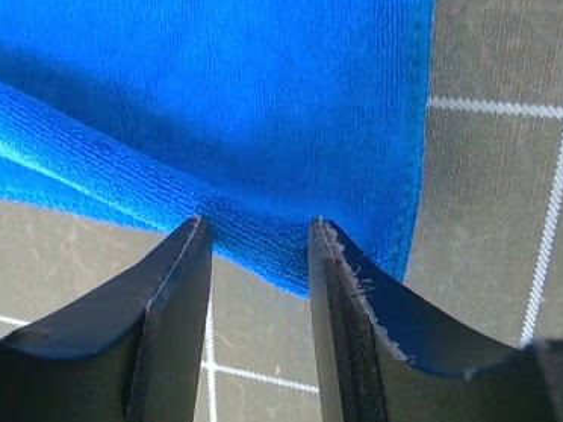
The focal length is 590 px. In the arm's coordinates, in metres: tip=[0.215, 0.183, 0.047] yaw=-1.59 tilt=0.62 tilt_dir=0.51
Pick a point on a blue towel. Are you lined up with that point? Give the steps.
Blue towel: at (130, 14)
Spot straight below the gripper: (281, 208)
Gap right in the image ~ -0.046 m
Gap up in the image ~ 0.051 m
Image right, in the arm's axes = (cos(yaw), sin(yaw)) = (cos(-1.59), sin(-1.59)) = (-0.019, -1.000)
Image up, in the arm's axes = (-sin(yaw), cos(yaw)) = (1.000, -0.019)
Move = gap right * image right + gap up * image up = -0.046 * (-0.019, -1.000) + 0.051 * (1.000, -0.019) = (0.052, 0.045) m
Goal = tip + move = (0.215, 0.183) + (0.052, 0.045) = (0.267, 0.228) m
Distance to move = sqrt(0.052**2 + 0.045**2) = 0.069 m
Lined up (within 0.02 m)? 0.069 >= 0.02, so no
